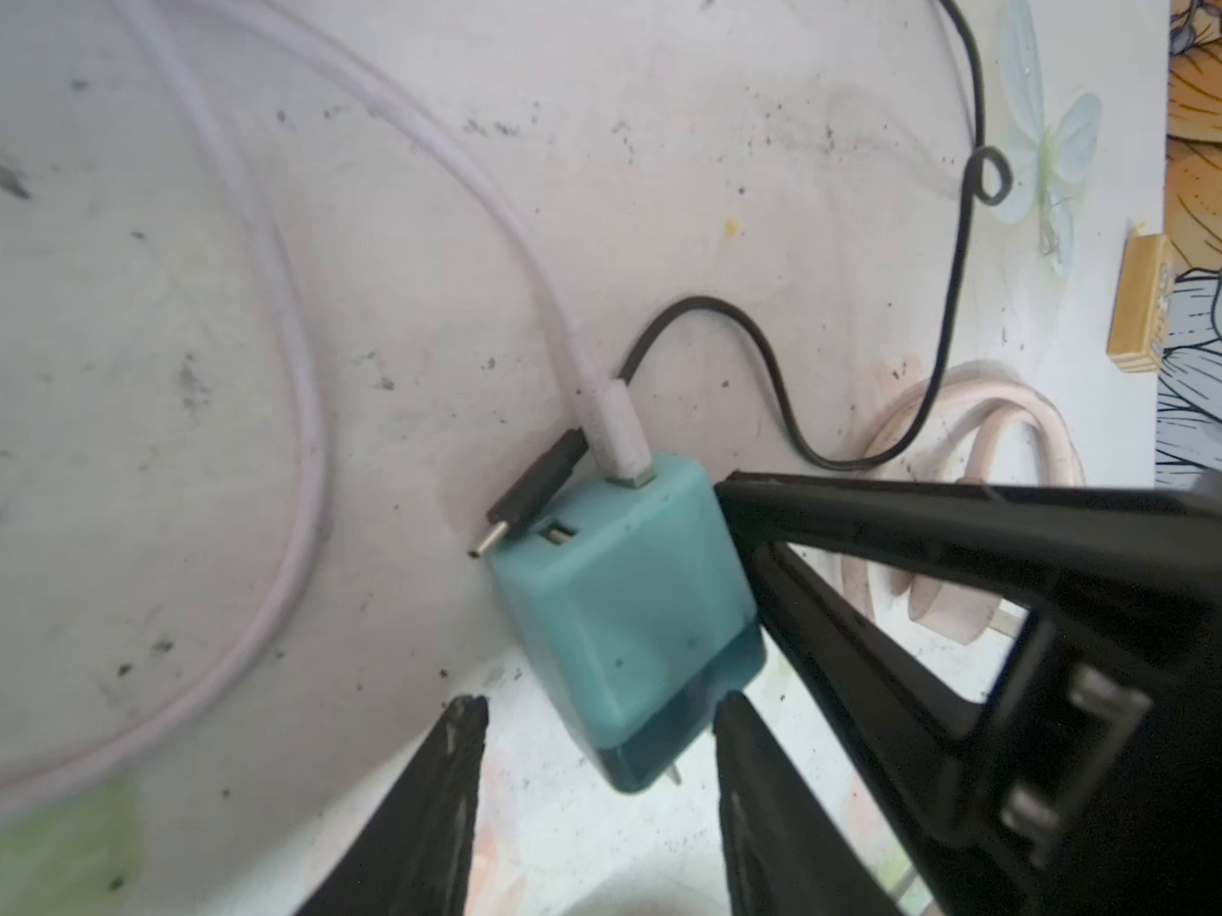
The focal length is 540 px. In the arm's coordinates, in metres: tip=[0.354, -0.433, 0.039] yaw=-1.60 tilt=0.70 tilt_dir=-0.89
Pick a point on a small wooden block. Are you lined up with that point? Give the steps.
Small wooden block: pixel (1141, 302)
Where the gripper would land if it went straight down: (597, 734)
Gap right in the image ≈ 0.327 m
Gap up in the image ≈ 0.100 m
Image right, in the arm's axes = (cos(yaw), sin(yaw)) = (cos(-1.60), sin(-1.60)) = (-0.029, -1.000)
Image up, in the arm's axes = (-sin(yaw), cos(yaw)) = (1.000, -0.029)
Move = gap right × image right + gap up × image up = 0.327 × (-0.029, -1.000) + 0.100 × (1.000, -0.029) = (0.091, -0.330) m
New position = tip + move = (0.354, -0.433) + (0.091, -0.330) = (0.445, -0.763) m
Distance to move = √(0.091² + (-0.330)²) = 0.342 m
Lined up (within 0.02 m)? 0.342 ≥ 0.02, so no
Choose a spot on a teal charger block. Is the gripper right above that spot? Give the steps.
Teal charger block: pixel (625, 616)
Where the gripper would land if it went straight down: (597, 734)
Gap right in the image ≈ 0.003 m
Gap up in the image ≈ 0.020 m
Image right, in the arm's axes = (cos(yaw), sin(yaw)) = (cos(-1.60), sin(-1.60)) = (-0.029, -1.000)
Image up, in the arm's axes = (-sin(yaw), cos(yaw)) = (1.000, -0.029)
Move = gap right × image right + gap up × image up = 0.003 × (-0.029, -1.000) + 0.020 × (1.000, -0.029) = (0.020, -0.004) m
New position = tip + move = (0.354, -0.433) + (0.020, -0.004) = (0.374, -0.437) m
Distance to move = √(0.020² + (-0.004)²) = 0.02040 m
Lined up (within 0.02 m)? 0.02040 ≥ 0.02, so no
